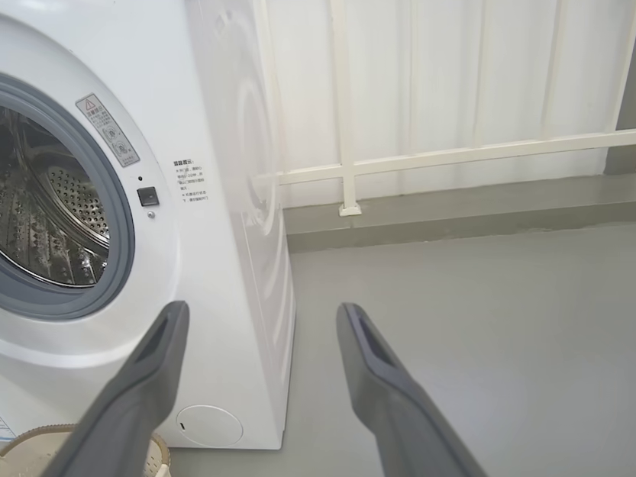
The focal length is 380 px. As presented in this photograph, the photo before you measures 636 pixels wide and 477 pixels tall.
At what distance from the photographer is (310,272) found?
1196mm

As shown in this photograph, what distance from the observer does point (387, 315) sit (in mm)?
953

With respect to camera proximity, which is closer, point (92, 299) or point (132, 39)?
point (132, 39)

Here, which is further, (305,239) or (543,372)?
(305,239)

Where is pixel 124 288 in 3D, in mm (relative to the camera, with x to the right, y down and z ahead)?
(-267, 66, 480)

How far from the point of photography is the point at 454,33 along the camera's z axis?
1.257 m

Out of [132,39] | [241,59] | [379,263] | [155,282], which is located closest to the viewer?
[132,39]

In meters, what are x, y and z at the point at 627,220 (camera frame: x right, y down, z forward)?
(0.900, -0.048, 1.257)

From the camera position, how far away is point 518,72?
1276mm

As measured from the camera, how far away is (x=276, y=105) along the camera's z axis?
4.259ft

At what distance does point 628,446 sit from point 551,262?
0.592 metres

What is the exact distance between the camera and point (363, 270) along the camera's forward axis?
3.848ft

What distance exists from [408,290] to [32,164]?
972 mm

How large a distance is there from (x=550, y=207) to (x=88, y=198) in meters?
1.292

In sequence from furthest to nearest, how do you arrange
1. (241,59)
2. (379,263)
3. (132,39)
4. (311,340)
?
(379,263) → (311,340) → (241,59) → (132,39)

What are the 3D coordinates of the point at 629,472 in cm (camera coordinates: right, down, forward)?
(44.2, 33.1, 55.6)

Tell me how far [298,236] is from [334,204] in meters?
0.253

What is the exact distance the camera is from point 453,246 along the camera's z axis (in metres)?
1.262

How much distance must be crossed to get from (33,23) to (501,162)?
4.786ft

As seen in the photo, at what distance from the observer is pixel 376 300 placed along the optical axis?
1021mm

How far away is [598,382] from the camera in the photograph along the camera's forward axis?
0.716 metres

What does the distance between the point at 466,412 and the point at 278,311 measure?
1.217ft

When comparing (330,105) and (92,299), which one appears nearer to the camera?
(92,299)
